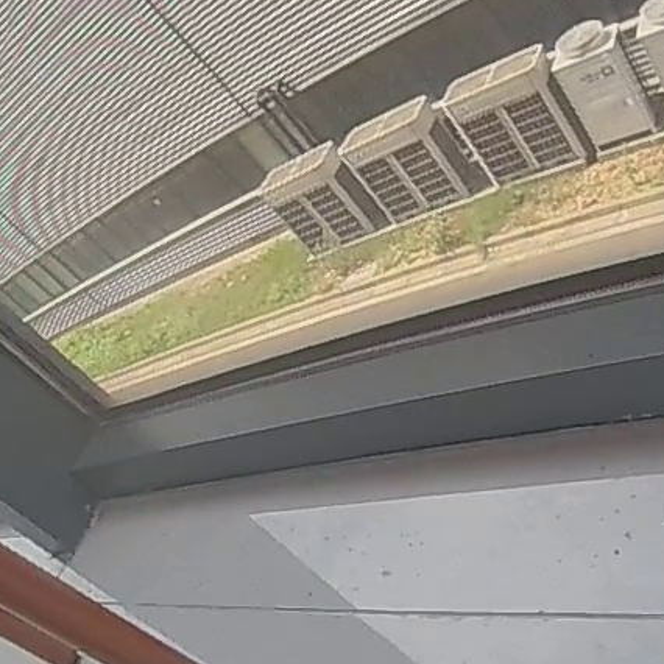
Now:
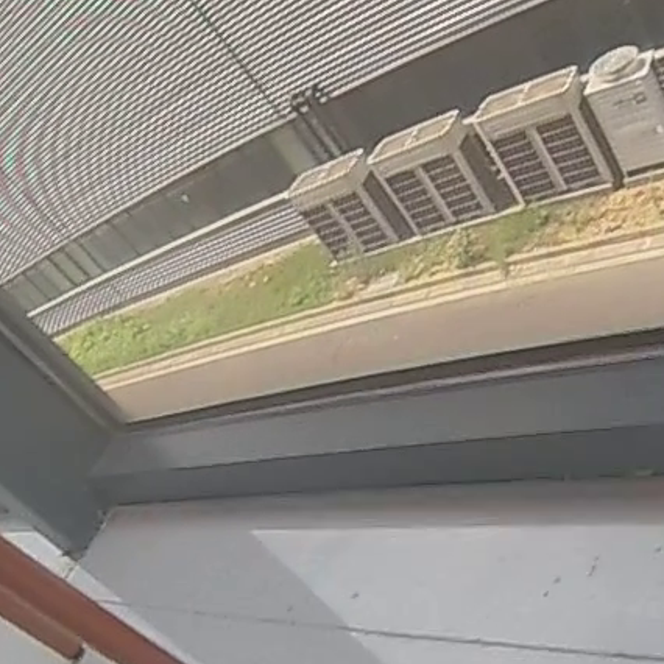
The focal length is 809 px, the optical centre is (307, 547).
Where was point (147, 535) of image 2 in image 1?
[141, 527]
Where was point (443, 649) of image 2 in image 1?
[498, 626]
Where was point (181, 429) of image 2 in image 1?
[168, 409]
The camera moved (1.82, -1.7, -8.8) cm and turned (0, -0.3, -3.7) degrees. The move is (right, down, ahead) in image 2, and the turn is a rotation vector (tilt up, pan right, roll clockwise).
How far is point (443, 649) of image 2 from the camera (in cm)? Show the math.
Same point in image 1: (498, 626)
Lens distortion: small
With the camera's turn undone = (498, 626) rotated by (0, 0.3, 3.7) degrees = (497, 638)
Parallax in x = 497 − 443 = 54 px
Pixels from centre = 497 − 307 = 190 px
Depth = (focal length × move right − pixels from centre × move ahead) ÷ parallax = (809 × 1.82 − 190 × (-8.8)) ÷ 54 = (1472.38 − (-1672)) ÷ 54 = 3144.38 ÷ 54 = 58.2 cm
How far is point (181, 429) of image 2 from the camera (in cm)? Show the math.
Same point in image 1: (168, 409)
Lens distortion: small
With the camera's turn undone = (168, 409) rotated by (0, 0.3, 3.7) degrees = (182, 401)
Parallax in y = 401 − 429 = -28 px
Pixels from centre = 401 − 547 = -146 px
Depth = (focal length × move down − pixels from centre × move ahead) ÷ parallax = (809 × (-1.7) − (-146) × (-8.8)) ÷ (-28) = (-1375.3 − 1284.8) ÷ (-28) = -2660.1 ÷ (-28) = 95.0 cm
